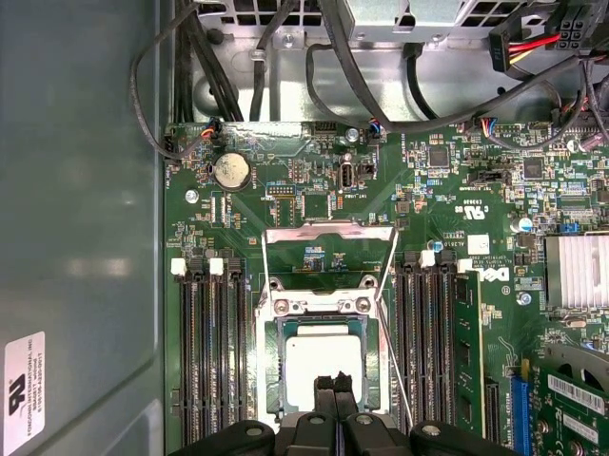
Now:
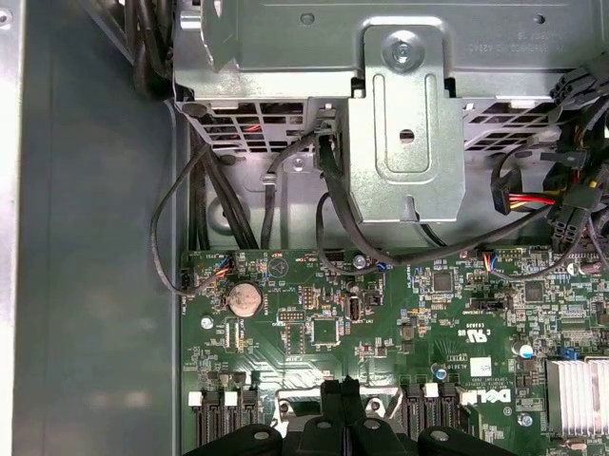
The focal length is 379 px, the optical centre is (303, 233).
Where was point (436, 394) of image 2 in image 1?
[432, 262]
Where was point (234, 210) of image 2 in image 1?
[221, 85]
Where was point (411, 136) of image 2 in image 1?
out of view
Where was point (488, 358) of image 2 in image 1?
[486, 236]
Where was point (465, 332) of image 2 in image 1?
[462, 209]
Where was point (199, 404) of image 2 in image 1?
[183, 273]
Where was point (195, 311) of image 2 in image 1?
[180, 184]
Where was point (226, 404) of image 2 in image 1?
[212, 272]
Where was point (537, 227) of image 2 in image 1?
[535, 112]
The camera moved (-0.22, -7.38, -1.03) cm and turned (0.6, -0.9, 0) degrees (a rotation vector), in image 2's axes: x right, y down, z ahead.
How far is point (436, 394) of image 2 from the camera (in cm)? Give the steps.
In image 1: (432, 262)
Lens distortion: small
Corrected for the turn = (432, 262) rotated by (-0.6, 0.9, 0) degrees = (439, 266)
Shift in y = 266 - 394 = -128 px
Pixels from centre = 266 - 233 = 33 px
Depth = (focal length * move down - pixels from centre * move ahead) / shift = (379 * (-7.38) - 33 * (-1.03)) / (-128) = (-2797.02 - (-33.99)) / (-128) = -2763.03 / (-128) = 21.6 cm
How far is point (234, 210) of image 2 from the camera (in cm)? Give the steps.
In image 1: (221, 85)
Lens distortion: small
Corrected for the turn = (221, 85) rotated by (-0.6, 0.9, 0) degrees = (228, 90)
Shift in y = 90 - 210 = -120 px
Pixels from centre = 90 - 233 = -143 px
Depth = (focal length * move down - pixels from centre * move ahead) / shift = (379 * (-7.38) - (-143) * (-1.03)) / (-120) = (-2797.02 - 147.29) / (-120) = -2944.31 / (-120) = 24.5 cm
